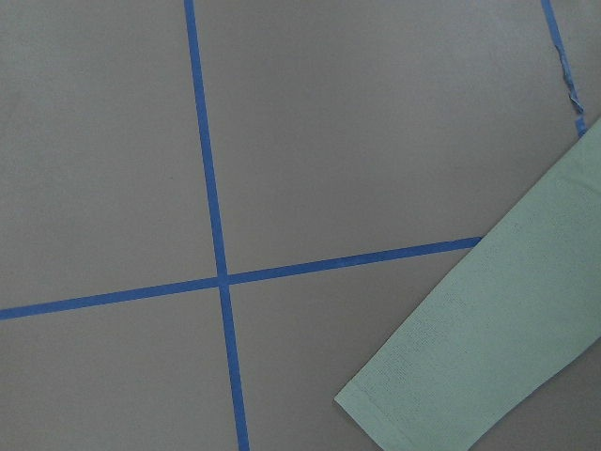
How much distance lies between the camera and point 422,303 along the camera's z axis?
1.425 ft

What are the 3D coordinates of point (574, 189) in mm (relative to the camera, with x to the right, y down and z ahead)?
(286, -41, 456)

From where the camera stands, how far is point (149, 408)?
415mm

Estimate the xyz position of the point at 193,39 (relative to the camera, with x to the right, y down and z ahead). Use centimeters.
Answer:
(-11.7, -20.6, 47.7)

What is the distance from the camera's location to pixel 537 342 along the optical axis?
43.0 centimetres

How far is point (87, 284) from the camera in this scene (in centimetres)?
43.3

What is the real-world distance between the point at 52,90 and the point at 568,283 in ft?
1.881

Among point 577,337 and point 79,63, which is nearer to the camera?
point 577,337

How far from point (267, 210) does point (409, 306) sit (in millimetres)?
173

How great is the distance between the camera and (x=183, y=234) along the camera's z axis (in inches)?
17.42

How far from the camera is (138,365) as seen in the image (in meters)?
0.421

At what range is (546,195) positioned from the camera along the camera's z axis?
45.4cm

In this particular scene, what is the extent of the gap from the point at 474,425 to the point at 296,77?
394 mm

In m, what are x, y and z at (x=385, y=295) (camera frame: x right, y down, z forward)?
(0.084, 0.067, 0.436)

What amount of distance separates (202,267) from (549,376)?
358 mm

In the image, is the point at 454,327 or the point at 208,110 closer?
the point at 454,327

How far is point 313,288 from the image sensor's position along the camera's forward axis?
0.436 meters

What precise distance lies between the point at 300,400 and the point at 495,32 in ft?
1.461

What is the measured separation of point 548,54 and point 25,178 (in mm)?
577

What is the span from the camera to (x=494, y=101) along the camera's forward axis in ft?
1.547

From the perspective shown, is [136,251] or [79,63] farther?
[79,63]
